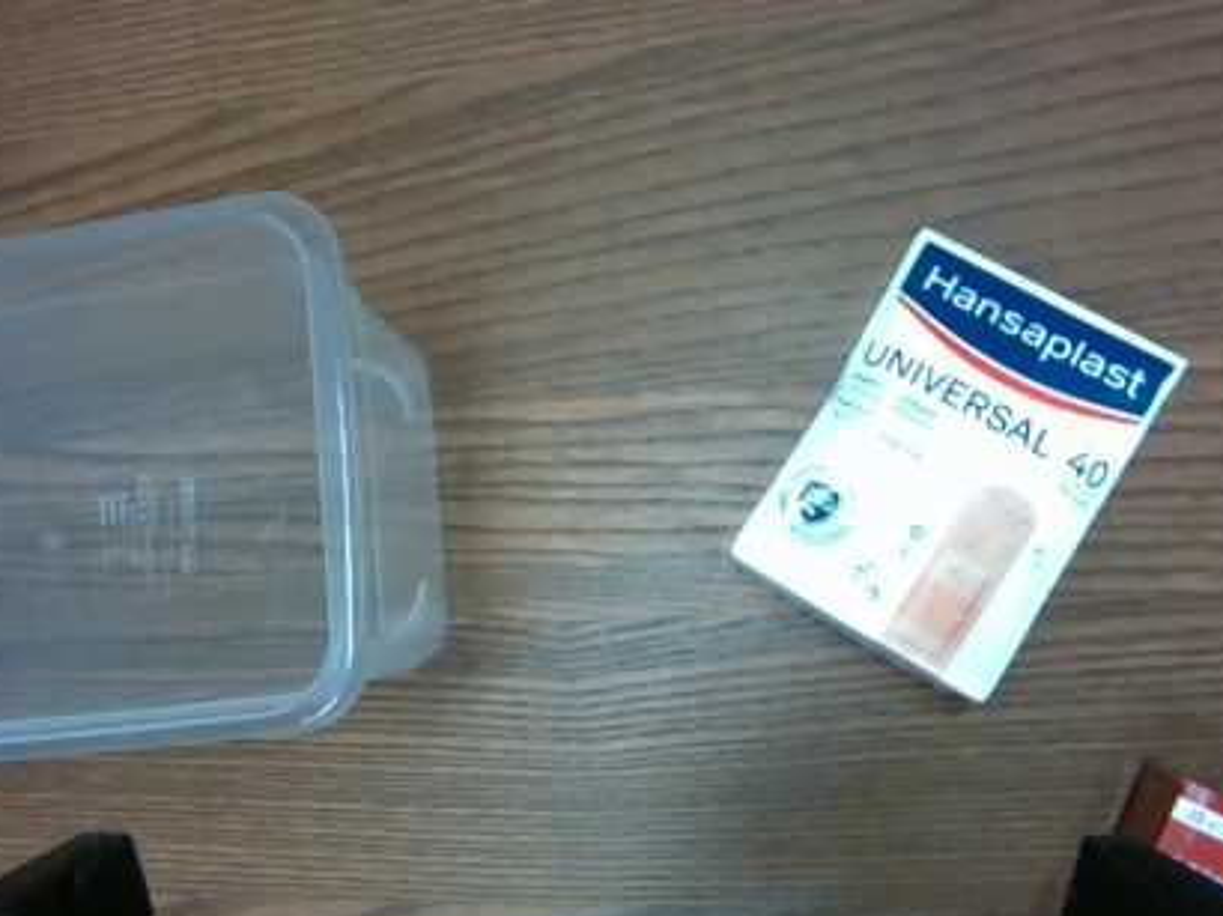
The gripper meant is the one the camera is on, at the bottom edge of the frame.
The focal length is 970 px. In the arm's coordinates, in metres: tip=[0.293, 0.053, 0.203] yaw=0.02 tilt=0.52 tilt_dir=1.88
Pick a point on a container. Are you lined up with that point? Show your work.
Container: at (67, 535)
Where the gripper would land: (705, 692)
Offset right in the image: about -0.232 m
Offset up in the image: about 0.052 m
Image right, in the arm's axes = (cos(yaw), sin(yaw)) = (cos(0.02), sin(0.02)) = (1.000, 0.020)
Image up, in the arm's axes = (-sin(yaw), cos(yaw)) = (-0.020, 1.000)
Move = offset right * image right + offset up * image up = -0.232 * (1.000, 0.020) + 0.052 * (-0.020, 1.000) = (-0.233, 0.047) m
Goal = tip + move = (0.293, 0.053) + (-0.233, 0.047) = (0.060, 0.100) m
Distance to move = sqrt((-0.233)^2 + 0.047^2) = 0.238 m
Lined up (within 0.02 m)? 0.238 >= 0.02, so no
